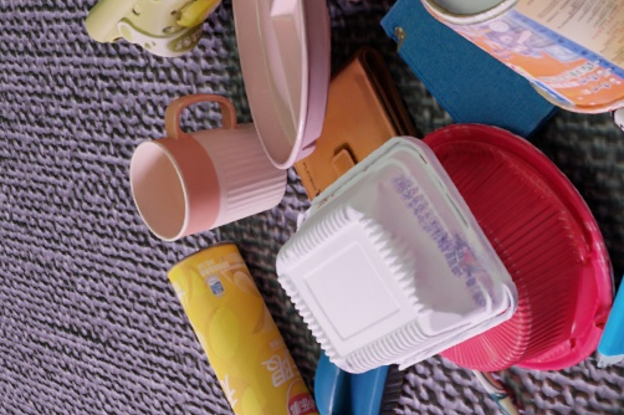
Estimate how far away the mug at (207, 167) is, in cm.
96.4
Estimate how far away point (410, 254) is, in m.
0.730
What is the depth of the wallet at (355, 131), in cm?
89.6
